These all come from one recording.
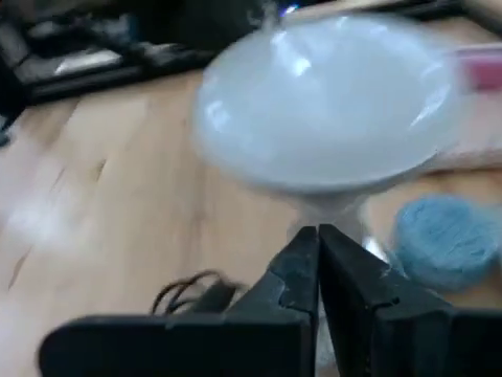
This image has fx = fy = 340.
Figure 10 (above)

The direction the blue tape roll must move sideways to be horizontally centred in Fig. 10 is left.
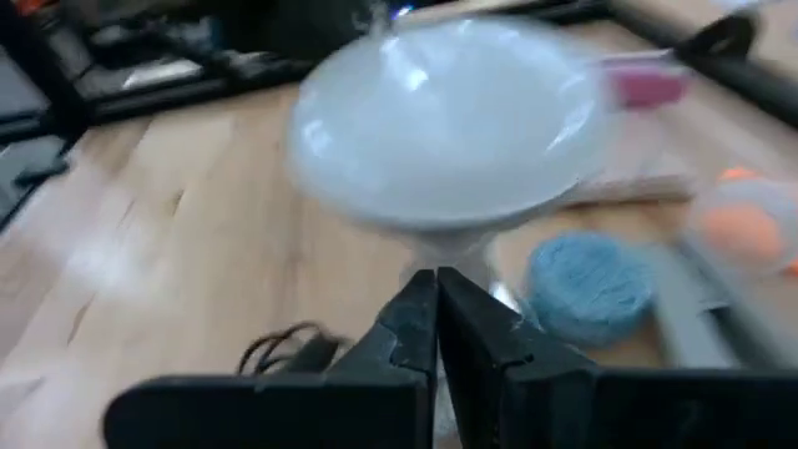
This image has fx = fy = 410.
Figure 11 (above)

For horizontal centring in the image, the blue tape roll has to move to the left.
